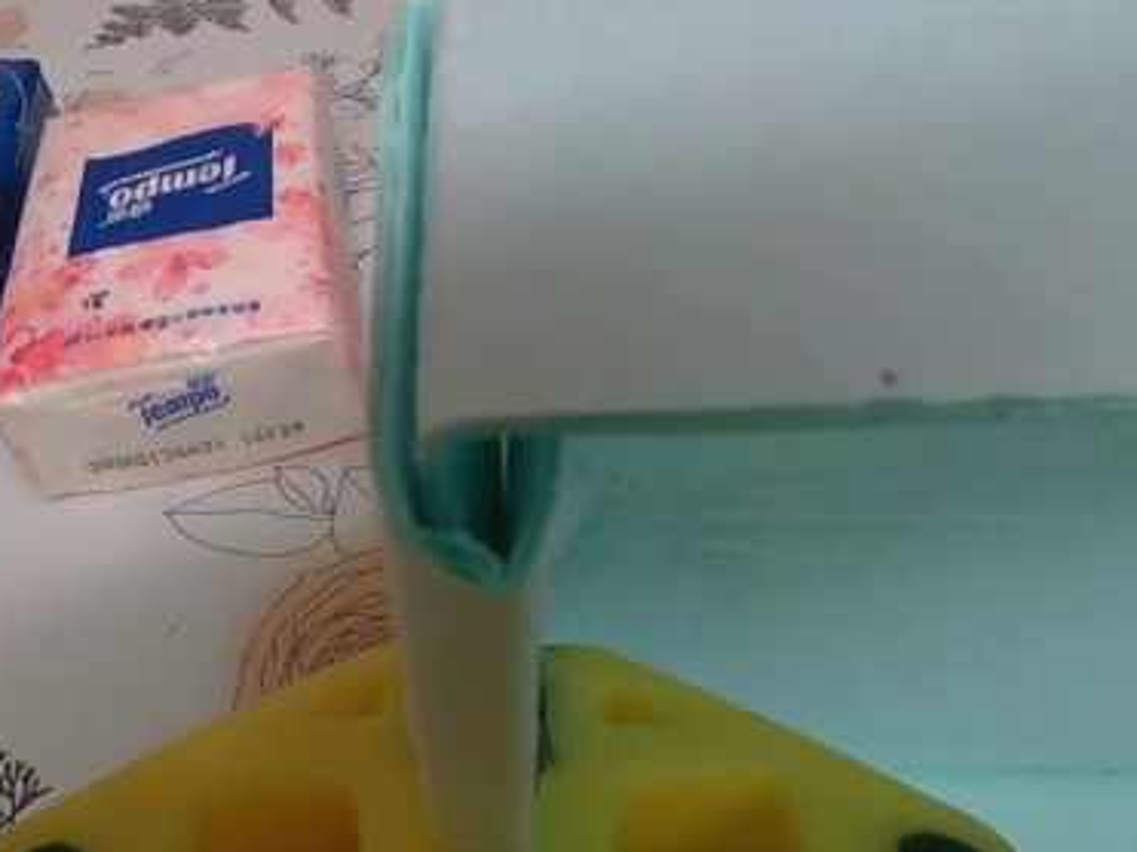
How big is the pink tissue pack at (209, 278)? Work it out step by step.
Actual size ≈ 5.2 cm
Opposite edges: (2, 315), (346, 255)
Apparent size = √((346 - 2)² + (315 - 255)²) = 349 px
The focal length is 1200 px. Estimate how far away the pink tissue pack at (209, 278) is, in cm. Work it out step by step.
Depth = focal length × actual size / apparent size = 1200 × 5.2 / 349 = 17.9 cm
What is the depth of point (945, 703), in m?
0.118
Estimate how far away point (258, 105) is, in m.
0.211
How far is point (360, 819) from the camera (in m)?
0.067
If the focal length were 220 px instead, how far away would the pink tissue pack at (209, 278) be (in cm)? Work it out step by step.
Depth = focal length × actual size / apparent size = 220 × 5.2 / 349 = 3.3 cm
